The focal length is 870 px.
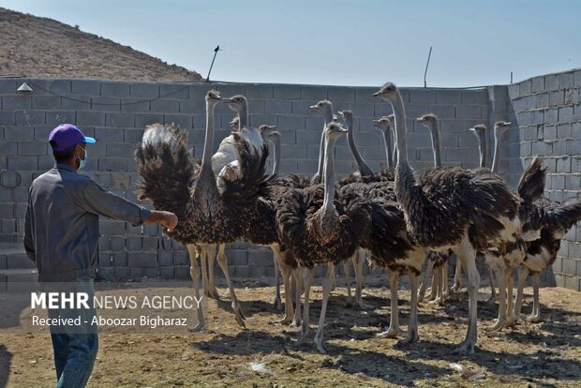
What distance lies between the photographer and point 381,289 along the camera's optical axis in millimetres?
11453

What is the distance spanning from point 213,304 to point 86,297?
525 centimetres

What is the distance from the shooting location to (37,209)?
4828 millimetres

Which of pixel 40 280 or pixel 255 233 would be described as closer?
pixel 40 280

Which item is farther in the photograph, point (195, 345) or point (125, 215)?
point (195, 345)

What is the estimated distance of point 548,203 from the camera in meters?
9.14

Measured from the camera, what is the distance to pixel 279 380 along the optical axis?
671 cm

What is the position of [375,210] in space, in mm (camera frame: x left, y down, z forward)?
(-791, 153, 8117)

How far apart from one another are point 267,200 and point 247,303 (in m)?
1.78

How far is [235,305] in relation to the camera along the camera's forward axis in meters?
8.84

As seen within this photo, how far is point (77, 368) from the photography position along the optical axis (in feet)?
15.3

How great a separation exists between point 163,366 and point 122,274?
463 cm

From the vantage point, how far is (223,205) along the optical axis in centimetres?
859

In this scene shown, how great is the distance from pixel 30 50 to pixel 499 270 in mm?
23840

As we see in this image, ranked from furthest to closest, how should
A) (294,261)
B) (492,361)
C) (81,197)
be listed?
1. (294,261)
2. (492,361)
3. (81,197)

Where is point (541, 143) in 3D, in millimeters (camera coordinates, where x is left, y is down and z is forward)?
(-3329, -666, 11555)

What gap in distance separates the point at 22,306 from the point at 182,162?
8.65 ft

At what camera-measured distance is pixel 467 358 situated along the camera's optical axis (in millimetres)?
7418

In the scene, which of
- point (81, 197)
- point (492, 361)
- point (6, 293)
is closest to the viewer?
point (81, 197)

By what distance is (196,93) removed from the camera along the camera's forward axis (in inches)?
467

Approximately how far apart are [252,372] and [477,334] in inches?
93.9

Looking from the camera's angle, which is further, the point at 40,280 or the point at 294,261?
the point at 294,261

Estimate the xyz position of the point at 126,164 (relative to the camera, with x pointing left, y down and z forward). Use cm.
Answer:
(221, -40, 1173)
